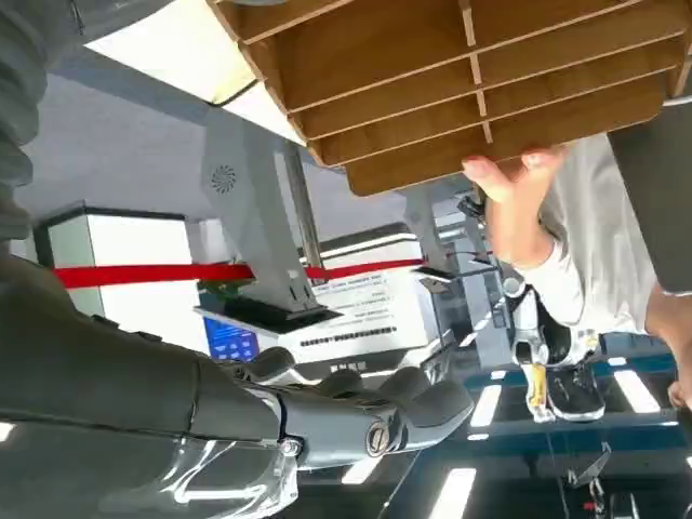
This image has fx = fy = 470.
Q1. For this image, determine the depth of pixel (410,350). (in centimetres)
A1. 647.0 centimetres

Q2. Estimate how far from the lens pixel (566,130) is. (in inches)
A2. 10.7 inches

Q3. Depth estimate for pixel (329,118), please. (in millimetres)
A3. 271 millimetres

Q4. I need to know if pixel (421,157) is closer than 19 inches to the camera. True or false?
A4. true

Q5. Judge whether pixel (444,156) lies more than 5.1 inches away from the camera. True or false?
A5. true

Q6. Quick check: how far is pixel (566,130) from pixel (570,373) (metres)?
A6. 2.110 metres

